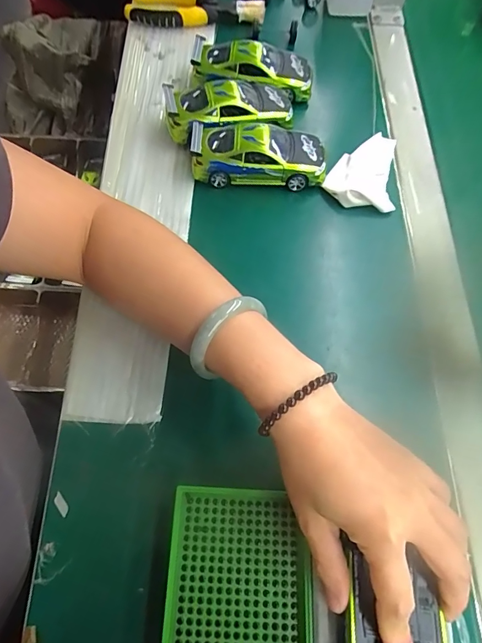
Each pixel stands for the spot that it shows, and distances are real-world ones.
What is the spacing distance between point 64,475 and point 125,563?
0.253 feet

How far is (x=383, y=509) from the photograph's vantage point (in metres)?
0.196

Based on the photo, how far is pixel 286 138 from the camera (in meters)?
0.413

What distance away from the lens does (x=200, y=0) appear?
537mm

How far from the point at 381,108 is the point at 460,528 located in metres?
0.459

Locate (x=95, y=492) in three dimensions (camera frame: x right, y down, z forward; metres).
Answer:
(-0.107, 0.127, 0.279)

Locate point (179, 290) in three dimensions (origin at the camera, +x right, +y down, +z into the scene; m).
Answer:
(-0.041, -0.020, 0.271)

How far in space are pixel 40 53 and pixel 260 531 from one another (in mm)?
851

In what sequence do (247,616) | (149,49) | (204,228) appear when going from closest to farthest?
1. (247,616)
2. (204,228)
3. (149,49)

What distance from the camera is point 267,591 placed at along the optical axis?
24.4cm

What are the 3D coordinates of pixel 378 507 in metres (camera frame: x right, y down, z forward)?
(0.070, 0.095, 0.196)

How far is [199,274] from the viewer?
0.910 ft

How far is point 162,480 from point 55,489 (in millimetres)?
77

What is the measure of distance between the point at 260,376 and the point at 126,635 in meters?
0.192

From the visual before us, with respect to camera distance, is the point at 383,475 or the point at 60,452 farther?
the point at 60,452

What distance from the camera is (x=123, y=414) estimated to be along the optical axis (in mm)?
306

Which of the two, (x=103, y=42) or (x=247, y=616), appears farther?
(x=103, y=42)

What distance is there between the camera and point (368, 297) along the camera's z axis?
1.164ft

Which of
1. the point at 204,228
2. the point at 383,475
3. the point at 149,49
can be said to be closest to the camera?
the point at 383,475

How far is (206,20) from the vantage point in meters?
0.526

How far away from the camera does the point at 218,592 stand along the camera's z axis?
242 millimetres

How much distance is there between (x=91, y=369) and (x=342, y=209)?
0.921ft

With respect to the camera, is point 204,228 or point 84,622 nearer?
point 84,622
